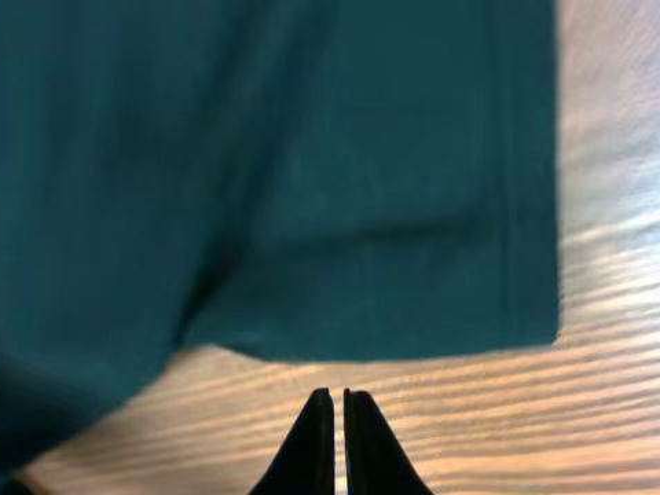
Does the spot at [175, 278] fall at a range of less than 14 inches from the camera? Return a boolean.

True

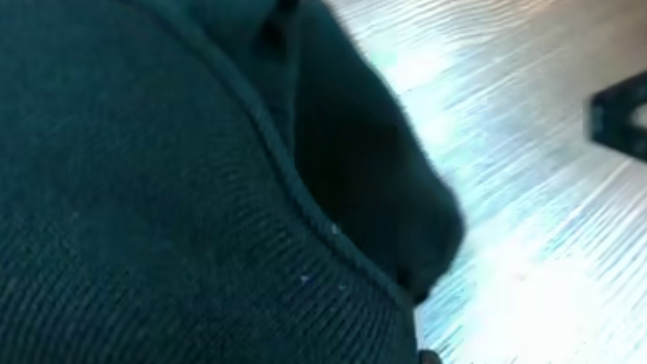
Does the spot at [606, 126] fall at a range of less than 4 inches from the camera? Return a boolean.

False

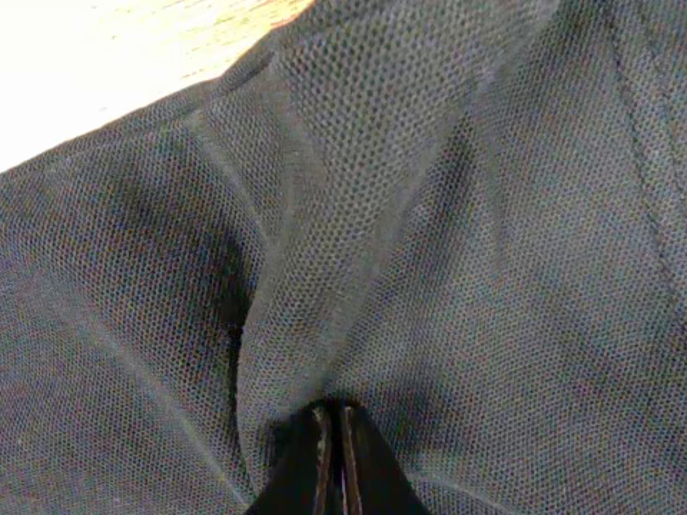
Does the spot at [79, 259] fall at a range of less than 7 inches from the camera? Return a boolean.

True

